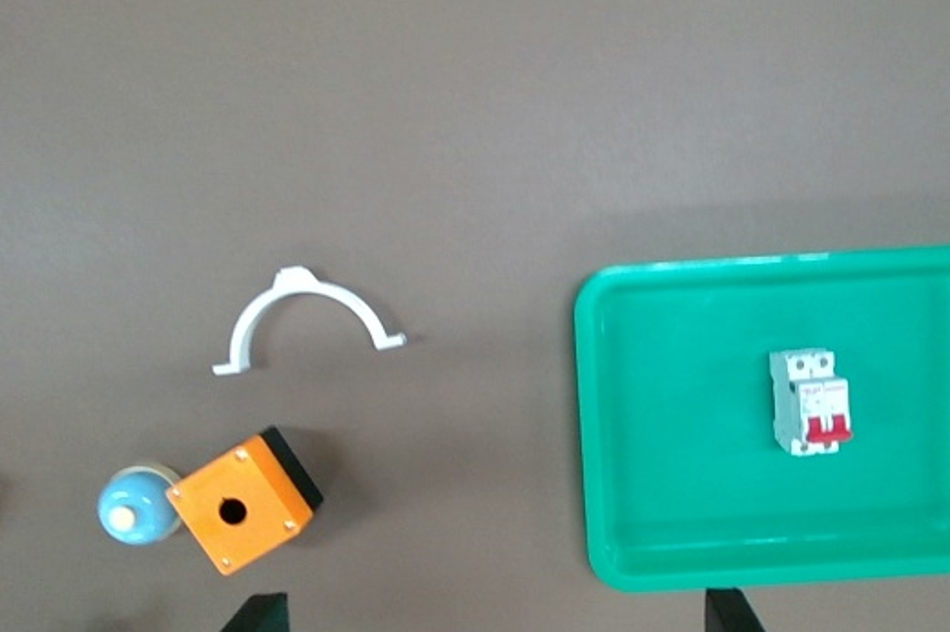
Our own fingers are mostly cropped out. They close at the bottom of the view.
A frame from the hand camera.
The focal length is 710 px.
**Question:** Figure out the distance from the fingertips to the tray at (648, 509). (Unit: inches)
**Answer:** 17.3

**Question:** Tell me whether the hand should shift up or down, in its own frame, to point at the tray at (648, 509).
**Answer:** down

